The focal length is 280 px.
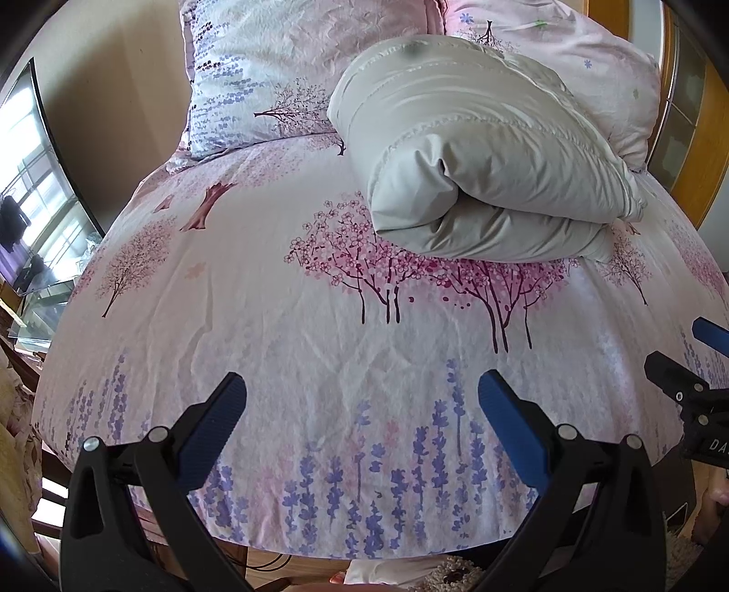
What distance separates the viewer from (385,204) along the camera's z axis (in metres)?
0.143

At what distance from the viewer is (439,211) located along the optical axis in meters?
0.142

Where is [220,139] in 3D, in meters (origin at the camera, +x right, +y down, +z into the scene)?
(-0.240, -0.265, 0.369)

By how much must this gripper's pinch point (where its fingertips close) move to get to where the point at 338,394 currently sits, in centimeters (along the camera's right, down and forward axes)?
(-1.5, 2.4, 3.0)

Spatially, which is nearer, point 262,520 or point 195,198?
point 262,520

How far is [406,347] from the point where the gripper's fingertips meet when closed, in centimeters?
5.5

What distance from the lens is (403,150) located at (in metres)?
0.120

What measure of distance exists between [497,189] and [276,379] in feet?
0.556

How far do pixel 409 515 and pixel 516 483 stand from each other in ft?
0.212

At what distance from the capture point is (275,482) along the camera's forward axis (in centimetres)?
12.7

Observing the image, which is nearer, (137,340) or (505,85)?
(505,85)

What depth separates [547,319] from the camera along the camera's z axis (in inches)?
7.15

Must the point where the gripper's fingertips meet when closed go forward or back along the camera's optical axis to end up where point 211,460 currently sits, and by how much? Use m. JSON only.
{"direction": "back", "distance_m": 0.060}

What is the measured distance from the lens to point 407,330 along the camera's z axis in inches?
7.28

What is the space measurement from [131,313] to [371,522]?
0.267m

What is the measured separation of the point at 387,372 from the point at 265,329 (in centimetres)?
9.0

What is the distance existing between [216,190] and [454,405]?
0.365 metres

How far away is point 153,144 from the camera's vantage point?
0.486 meters

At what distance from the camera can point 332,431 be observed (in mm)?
146

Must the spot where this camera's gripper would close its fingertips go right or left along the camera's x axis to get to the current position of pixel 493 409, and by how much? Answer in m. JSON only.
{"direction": "right", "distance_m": 0.051}

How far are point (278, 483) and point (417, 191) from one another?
6.80 inches

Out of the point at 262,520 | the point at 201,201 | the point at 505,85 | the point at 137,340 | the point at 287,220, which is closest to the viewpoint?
the point at 262,520

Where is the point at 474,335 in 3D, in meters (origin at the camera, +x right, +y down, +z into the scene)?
(0.076, 0.027, 0.179)

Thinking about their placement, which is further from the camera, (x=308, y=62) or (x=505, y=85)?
(x=308, y=62)

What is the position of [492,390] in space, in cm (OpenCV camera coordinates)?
(5.1, 3.7, 9.7)

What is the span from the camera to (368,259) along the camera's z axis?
0.225 metres

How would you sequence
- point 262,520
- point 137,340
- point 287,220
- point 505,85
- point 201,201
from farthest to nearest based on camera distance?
1. point 201,201
2. point 287,220
3. point 137,340
4. point 505,85
5. point 262,520
